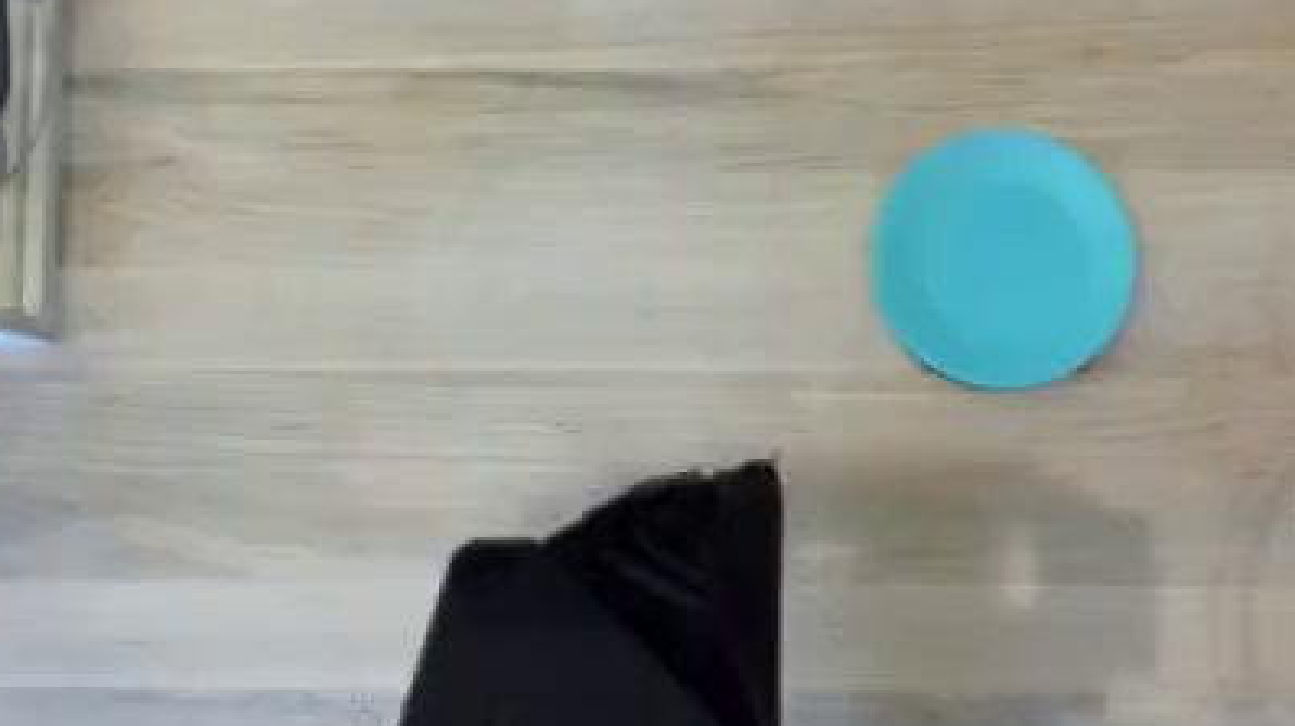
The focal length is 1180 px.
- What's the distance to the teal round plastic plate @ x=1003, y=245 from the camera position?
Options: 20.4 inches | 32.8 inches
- 20.4 inches
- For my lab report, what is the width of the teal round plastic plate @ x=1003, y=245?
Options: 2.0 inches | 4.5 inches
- 4.5 inches
